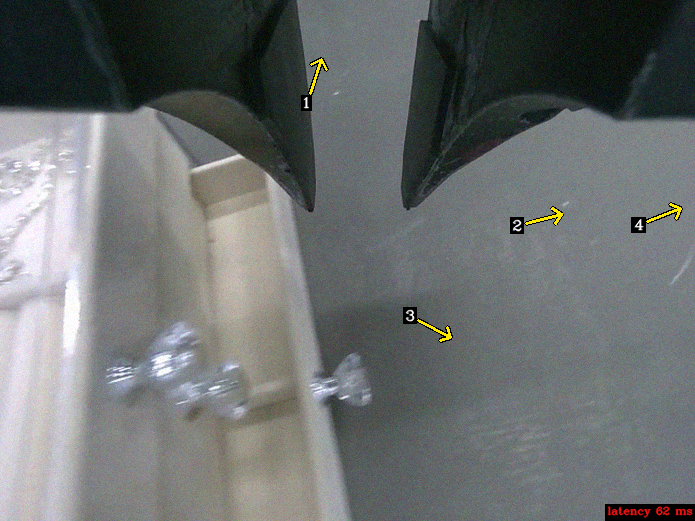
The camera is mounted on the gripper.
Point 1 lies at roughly 27 cm from the camera.
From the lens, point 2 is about 19 cm away.
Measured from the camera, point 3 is 18 cm away.
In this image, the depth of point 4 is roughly 18 cm.
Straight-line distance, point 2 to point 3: 8 cm.
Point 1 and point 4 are 21 cm apart.
